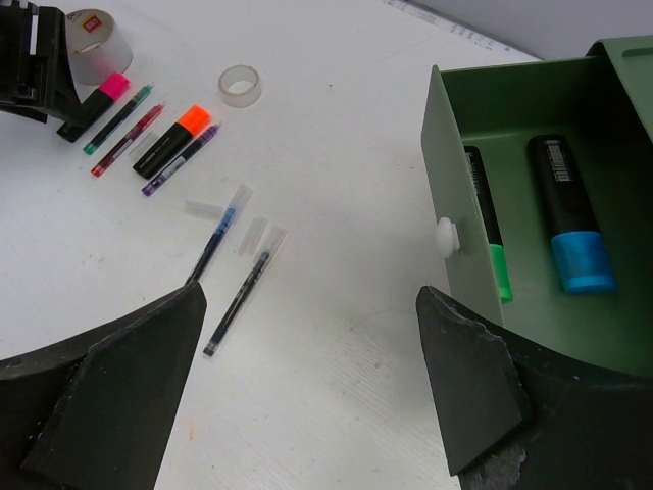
Input: Which sits nearest the claw tips: the purple pen @ (211, 132) or the blue cap?
Output: blue cap
Input: What is the separation between the fingertips and the blue pen @ (243, 193)? Report lengths in cm. Just the number.
Output: 30.7
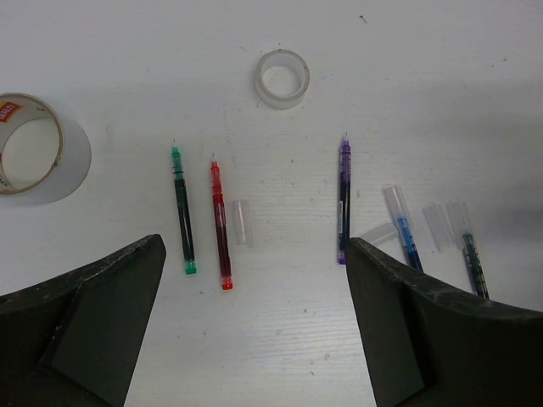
Input: What is the separation between the fingertips and the green pen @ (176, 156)? Report lengths in cm. Just the number.
Output: 18.1
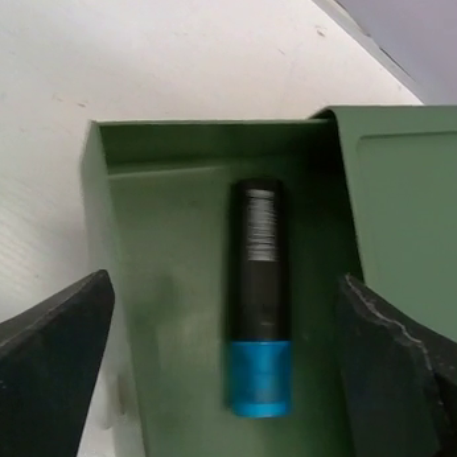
Input: What is the separation between the fingertips and the blue cap? Report lengths in cm. Just the number.
Output: 9.1
